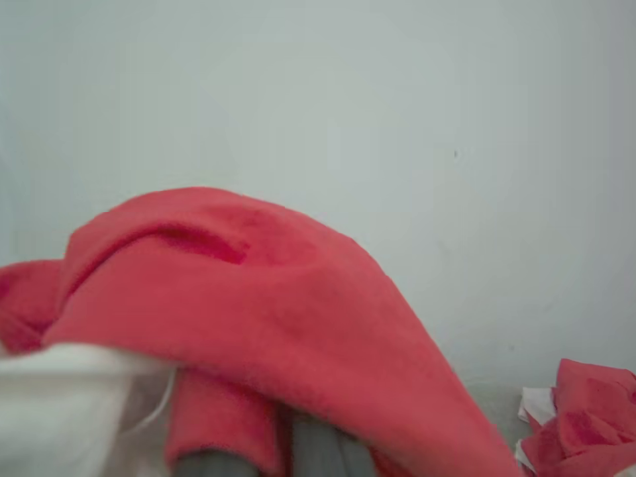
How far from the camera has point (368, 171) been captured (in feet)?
1.89

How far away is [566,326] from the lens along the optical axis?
584 mm

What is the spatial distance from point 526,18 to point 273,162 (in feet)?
1.39

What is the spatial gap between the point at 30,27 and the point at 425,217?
0.88 meters

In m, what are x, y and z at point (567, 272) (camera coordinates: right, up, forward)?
(0.411, -0.057, 0.560)

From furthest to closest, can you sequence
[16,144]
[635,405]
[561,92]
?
[16,144], [561,92], [635,405]

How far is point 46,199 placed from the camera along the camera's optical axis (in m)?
0.73

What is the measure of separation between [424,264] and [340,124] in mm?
287

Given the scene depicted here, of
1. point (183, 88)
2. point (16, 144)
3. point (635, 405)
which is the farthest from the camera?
point (16, 144)

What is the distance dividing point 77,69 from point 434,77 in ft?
2.25

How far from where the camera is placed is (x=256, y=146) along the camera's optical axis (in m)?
0.60

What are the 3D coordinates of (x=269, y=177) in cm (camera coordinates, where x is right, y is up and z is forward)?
(-9.3, 11.4, 61.3)

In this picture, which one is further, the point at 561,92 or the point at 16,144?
the point at 16,144

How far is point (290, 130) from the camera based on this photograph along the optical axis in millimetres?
584

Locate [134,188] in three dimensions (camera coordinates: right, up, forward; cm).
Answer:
(-40.4, 11.1, 67.5)

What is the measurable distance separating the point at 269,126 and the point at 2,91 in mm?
662

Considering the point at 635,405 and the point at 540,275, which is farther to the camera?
the point at 540,275

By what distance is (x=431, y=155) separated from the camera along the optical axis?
553 millimetres

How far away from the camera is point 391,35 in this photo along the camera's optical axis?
1.694 ft

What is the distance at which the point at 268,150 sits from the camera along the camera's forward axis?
0.60 m

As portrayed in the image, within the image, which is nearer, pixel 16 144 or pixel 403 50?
pixel 403 50

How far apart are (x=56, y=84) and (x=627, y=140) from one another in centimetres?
103.1

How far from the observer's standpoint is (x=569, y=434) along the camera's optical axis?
24.8 centimetres
